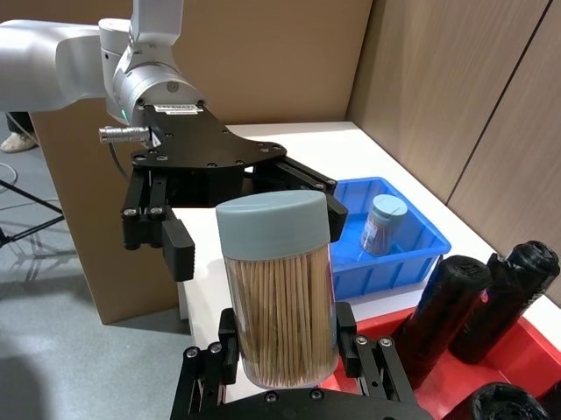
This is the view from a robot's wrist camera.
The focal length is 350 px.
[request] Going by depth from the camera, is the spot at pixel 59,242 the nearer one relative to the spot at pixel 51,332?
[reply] no
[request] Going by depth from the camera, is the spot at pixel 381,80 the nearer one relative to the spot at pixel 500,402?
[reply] no
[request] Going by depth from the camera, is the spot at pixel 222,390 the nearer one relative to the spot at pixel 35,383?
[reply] yes
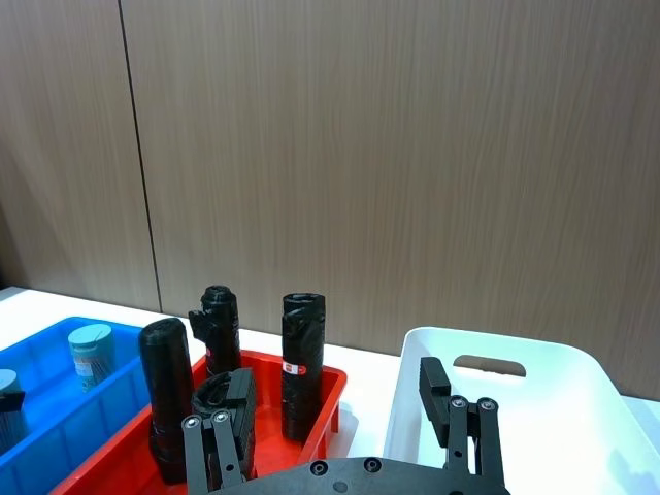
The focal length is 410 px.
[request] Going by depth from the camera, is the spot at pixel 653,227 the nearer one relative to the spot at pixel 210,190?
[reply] yes
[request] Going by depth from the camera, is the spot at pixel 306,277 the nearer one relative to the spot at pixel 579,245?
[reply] no
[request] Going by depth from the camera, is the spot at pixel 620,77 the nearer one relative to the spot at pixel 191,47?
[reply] yes
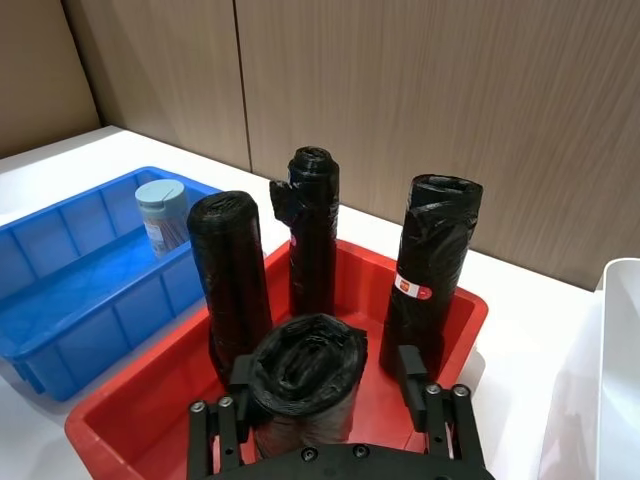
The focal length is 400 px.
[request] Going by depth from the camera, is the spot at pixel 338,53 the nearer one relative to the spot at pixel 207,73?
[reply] yes
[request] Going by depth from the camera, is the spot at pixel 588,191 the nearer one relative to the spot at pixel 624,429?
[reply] no
